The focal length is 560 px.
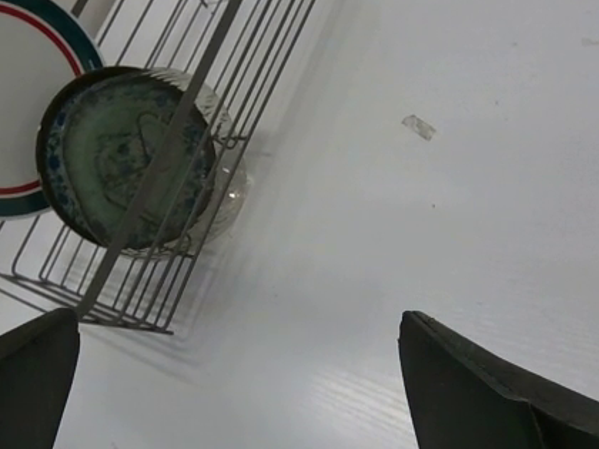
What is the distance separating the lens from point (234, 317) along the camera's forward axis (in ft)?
1.376

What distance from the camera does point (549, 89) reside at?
1.215ft

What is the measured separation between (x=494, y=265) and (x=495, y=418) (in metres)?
0.259

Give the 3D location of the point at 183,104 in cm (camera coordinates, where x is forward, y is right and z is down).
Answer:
(38.9, -8.1, -8.3)

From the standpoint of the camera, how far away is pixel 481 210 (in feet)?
1.168

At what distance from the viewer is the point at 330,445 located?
0.335m

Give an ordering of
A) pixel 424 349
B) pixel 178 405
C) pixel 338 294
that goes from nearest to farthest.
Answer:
pixel 424 349
pixel 338 294
pixel 178 405

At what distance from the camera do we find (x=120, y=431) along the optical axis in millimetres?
428

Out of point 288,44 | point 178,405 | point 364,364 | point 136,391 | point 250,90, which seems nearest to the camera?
point 364,364

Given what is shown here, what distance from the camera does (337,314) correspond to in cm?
37.5

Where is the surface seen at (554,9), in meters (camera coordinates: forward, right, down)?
(0.397, 0.172, -0.145)

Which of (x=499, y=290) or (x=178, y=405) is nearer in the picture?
(x=499, y=290)

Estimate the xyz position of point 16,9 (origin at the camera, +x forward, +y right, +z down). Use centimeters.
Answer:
(41.2, -21.3, -16.2)

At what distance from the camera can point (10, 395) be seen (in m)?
0.104

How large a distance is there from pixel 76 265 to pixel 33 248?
9.9 centimetres

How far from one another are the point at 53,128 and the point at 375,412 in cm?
30.8

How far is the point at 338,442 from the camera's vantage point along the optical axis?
334 mm

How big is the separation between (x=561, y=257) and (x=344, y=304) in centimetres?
13.2

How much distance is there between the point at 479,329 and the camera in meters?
0.322

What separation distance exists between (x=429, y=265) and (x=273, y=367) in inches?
4.93

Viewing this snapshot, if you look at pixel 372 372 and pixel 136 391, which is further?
pixel 136 391

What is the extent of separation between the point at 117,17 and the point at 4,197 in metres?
0.437

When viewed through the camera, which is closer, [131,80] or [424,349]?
[424,349]
